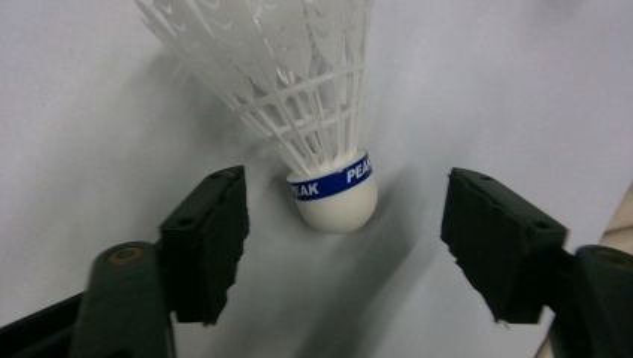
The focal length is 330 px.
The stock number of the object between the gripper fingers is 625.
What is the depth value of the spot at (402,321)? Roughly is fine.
12 cm
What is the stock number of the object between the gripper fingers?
Its stock number is 625.
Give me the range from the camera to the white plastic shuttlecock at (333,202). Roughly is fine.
9 cm
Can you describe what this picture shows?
A white shuttlecock lies on a pale, plain surface, with its rounded base toward the camera. Two dark gripper fingers reach in from the lower left and lower right, on either side of the base.
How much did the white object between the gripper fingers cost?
I can't tell its price from the photo.
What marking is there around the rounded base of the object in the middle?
It has a band with the word PEAK printed on it in white letters on blue.
